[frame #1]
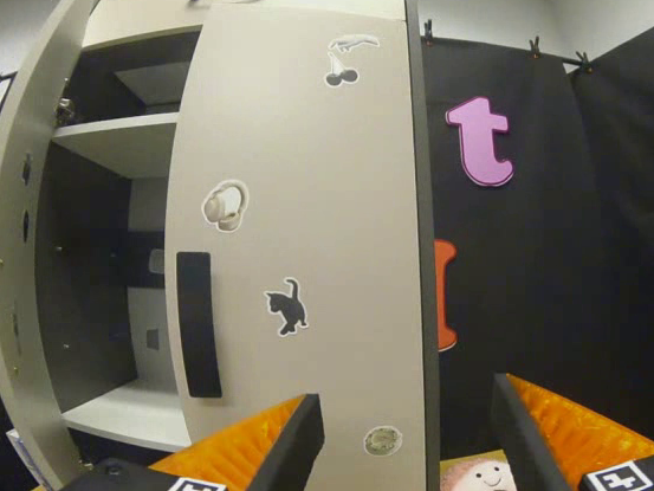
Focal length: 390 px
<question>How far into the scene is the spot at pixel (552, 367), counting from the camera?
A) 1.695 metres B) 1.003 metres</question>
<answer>B</answer>
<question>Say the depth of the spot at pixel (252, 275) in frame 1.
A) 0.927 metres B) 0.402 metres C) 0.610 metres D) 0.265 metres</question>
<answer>B</answer>
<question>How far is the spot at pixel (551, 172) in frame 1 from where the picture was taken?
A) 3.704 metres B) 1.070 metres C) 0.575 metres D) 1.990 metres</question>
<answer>B</answer>
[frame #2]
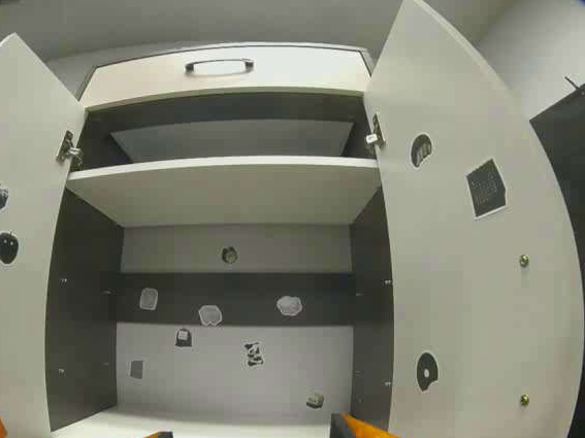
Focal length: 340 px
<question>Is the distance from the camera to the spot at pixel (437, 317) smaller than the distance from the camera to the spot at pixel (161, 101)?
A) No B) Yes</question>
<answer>B</answer>
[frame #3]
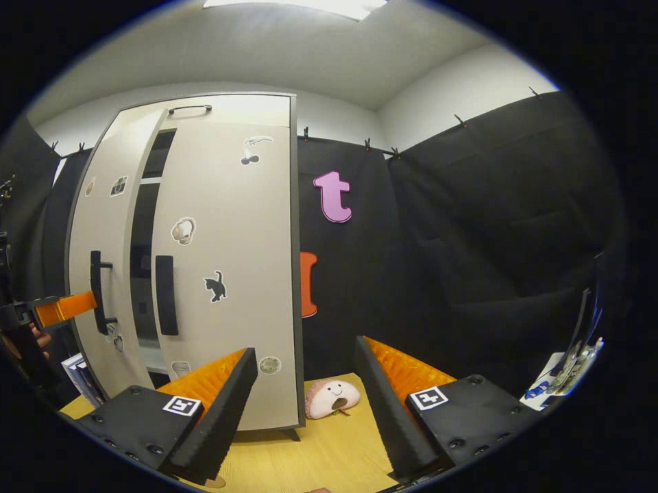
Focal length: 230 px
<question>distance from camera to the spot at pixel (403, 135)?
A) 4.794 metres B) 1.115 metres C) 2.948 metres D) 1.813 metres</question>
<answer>D</answer>
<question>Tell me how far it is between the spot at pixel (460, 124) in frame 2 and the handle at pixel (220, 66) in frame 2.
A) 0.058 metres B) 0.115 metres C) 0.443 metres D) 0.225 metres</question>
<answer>C</answer>
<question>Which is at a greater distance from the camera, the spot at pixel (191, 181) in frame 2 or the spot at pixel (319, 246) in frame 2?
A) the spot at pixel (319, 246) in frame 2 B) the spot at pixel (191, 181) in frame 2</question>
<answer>A</answer>
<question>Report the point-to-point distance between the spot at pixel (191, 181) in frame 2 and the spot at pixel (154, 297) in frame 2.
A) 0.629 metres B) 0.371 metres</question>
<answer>B</answer>
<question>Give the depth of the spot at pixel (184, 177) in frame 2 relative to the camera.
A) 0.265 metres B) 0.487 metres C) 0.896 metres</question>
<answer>B</answer>
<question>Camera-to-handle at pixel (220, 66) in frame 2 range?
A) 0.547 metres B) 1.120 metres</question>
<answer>A</answer>
